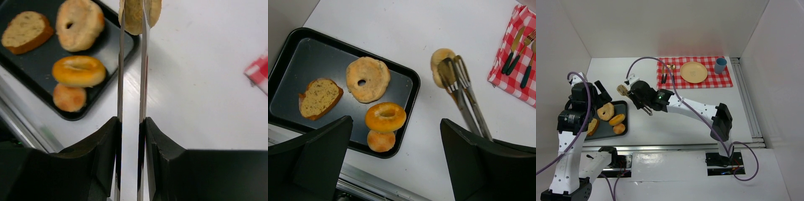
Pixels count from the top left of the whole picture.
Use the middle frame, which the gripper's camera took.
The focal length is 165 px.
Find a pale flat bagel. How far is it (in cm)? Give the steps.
Pixel: (367, 79)
Endpoints: (358, 100), (374, 59)
Span in pixels = sqrt((374 - 358)^2 + (100 - 59)^2) = 44 px
True span: about 10.7 cm
Depth = focal length * true span / span in pixels = 165 * 10.7 / 44 = 40.1 cm
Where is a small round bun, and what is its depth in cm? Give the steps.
Pixel: (381, 140)
Endpoints: (366, 140), (395, 143)
Span in pixels = sqrt((395 - 366)^2 + (143 - 140)^2) = 29 px
True span: about 6.8 cm
Depth = focal length * true span / span in pixels = 165 * 6.8 / 29 = 38.7 cm
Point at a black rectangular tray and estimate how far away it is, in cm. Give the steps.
Pixel: (293, 71)
Endpoints: (271, 70), (410, 115)
Span in pixels = sqrt((410 - 271)^2 + (115 - 70)^2) = 146 px
True span: about 33.9 cm
Depth = focal length * true span / span in pixels = 165 * 33.9 / 146 = 38.3 cm
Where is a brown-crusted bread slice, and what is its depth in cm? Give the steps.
Pixel: (319, 97)
Endpoints: (301, 115), (334, 82)
Span in pixels = sqrt((334 - 301)^2 + (115 - 82)^2) = 47 px
True span: about 10.5 cm
Depth = focal length * true span / span in pixels = 165 * 10.5 / 47 = 36.9 cm
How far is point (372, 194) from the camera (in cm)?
41.2
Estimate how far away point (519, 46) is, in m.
0.533
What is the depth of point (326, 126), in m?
0.114
